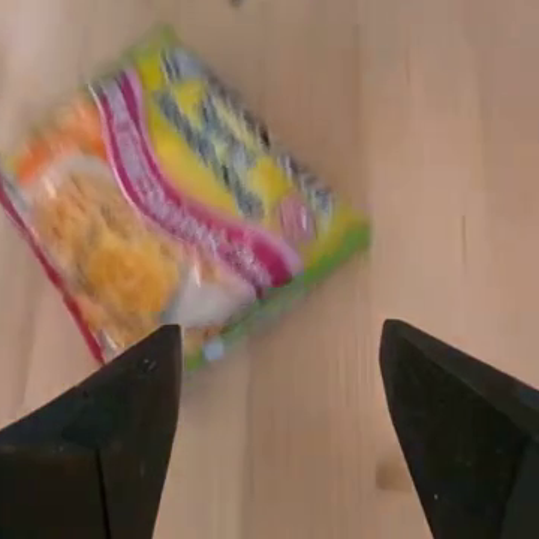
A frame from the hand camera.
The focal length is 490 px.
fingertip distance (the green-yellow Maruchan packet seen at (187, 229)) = 3 inches
